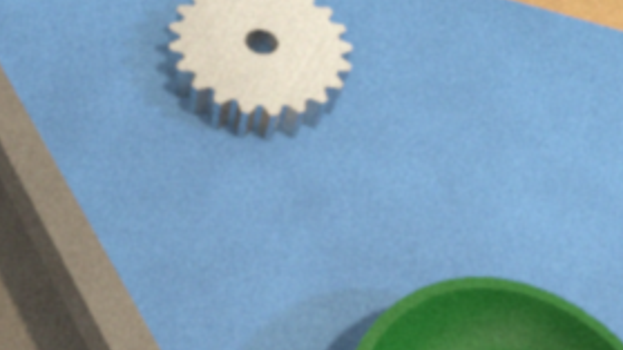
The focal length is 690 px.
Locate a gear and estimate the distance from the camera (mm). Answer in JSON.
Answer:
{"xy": [253, 79], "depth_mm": 198}

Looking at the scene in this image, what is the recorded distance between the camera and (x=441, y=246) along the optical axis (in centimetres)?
19.5

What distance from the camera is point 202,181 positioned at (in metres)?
0.190

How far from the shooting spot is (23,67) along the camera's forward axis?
0.199 meters

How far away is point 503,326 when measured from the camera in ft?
0.564

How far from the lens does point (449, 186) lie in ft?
0.680

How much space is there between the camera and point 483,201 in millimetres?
207

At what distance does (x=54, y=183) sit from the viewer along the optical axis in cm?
13.3

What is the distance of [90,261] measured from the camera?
126 mm
